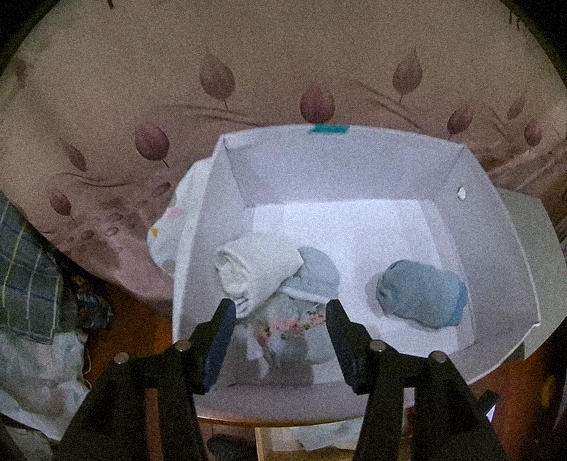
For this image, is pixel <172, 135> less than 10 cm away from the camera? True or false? false
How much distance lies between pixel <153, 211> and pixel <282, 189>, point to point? about 31.4 cm
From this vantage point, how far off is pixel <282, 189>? about 26.2 cm
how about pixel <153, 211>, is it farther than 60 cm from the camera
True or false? false
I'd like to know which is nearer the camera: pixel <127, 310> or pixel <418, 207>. pixel <418, 207>
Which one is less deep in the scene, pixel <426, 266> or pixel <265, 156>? pixel <426, 266>
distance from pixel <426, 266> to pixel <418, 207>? about 12.8 cm
